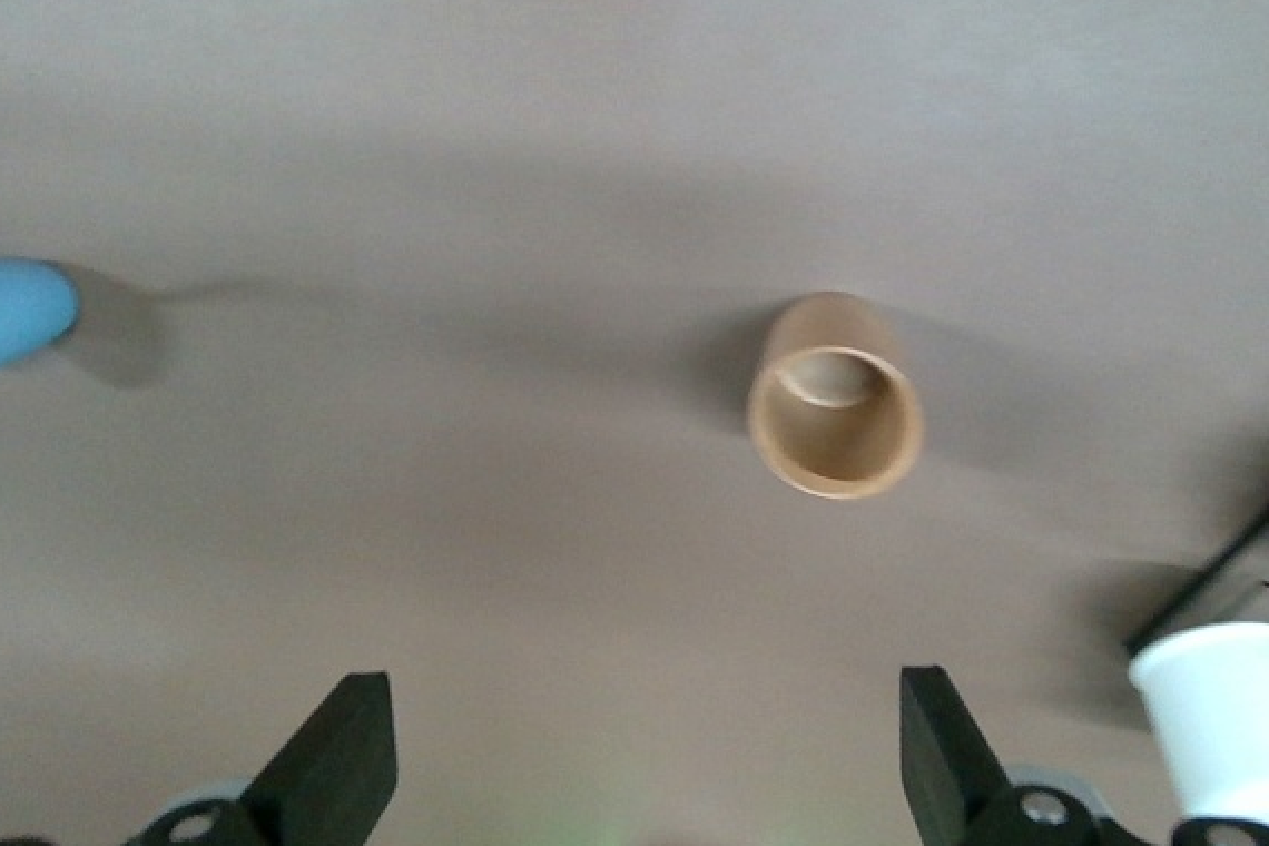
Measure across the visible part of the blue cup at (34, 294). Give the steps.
True size ≈ 6.2 cm
Edges: (34, 261), (34, 352)
Apparent size = 352 - 261 = 91 px
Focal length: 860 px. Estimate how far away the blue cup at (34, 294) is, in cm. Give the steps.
Depth = focal length · true size / apparent size = 860 · 6.2 / 91 = 58.6 cm
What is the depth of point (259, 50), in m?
0.530
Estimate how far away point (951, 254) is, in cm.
51.1
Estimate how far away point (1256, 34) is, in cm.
45.5
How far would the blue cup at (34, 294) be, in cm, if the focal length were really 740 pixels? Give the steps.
Depth = focal length · true size / apparent size = 740 · 6.2 / 91 = 50.4 cm
